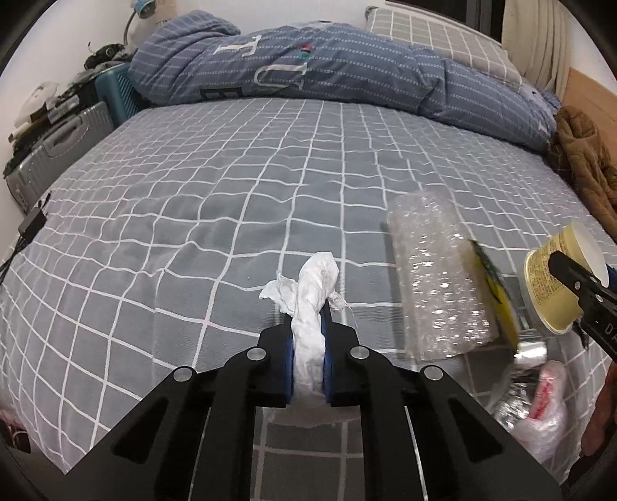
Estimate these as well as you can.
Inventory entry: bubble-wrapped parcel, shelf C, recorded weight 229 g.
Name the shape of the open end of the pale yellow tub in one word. Round
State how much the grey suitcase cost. Can't tell from the photo.
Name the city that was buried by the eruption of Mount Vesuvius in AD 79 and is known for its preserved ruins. Pompeii was buried by the eruption of Mount Vesuvius in AD 79.
I need the actual distance from the white tissue at (314, 292) to the bubble-wrap roll at (435, 278), not the on-screen one. A rough figure will do. 0.10 m.
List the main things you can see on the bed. There is a folded blue quilt, a pillow, a brown blanket, a crumpled white tissue, a bubble-wrapped item, a pale yellow tub and some shiny wrappers.
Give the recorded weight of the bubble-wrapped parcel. The recorded weight of the parcel is 229 g.
